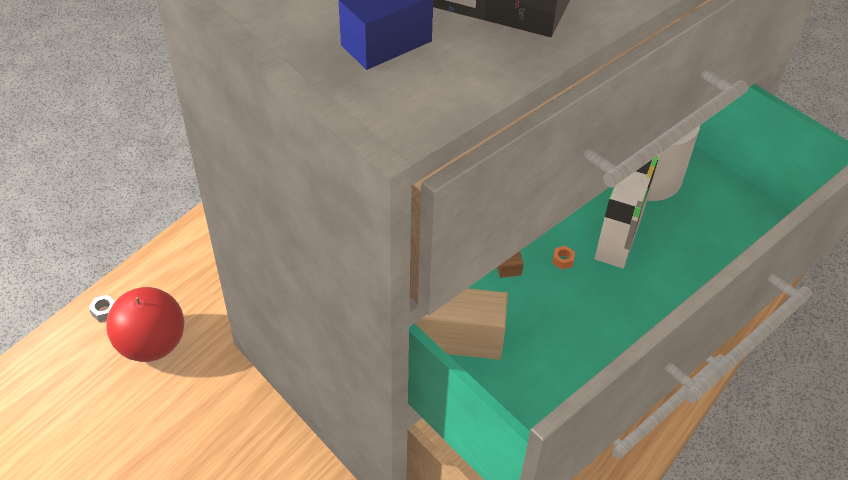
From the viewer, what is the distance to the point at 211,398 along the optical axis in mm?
1030

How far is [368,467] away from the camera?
92.2 cm

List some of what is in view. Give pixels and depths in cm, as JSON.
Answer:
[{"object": "box", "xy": [624, 215], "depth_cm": 88.2}]

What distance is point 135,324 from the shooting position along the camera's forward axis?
1.01m

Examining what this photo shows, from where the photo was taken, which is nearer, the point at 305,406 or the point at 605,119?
the point at 605,119

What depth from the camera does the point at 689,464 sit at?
5.514ft

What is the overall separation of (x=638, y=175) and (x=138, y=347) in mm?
536

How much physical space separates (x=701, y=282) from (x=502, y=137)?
0.37 metres

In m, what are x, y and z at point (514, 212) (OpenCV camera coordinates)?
(0.065, -0.020, 0.702)

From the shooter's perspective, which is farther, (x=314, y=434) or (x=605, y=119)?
(x=314, y=434)

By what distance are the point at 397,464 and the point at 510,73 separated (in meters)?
0.39

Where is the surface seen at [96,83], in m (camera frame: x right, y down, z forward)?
(-0.770, -0.368, 2.288)

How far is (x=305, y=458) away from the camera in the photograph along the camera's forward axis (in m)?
0.99

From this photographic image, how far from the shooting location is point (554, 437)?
0.68 m

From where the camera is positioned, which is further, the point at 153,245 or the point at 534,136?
the point at 153,245

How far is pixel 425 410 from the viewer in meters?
0.81

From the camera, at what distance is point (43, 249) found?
6.429 feet

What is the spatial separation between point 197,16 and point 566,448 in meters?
0.41
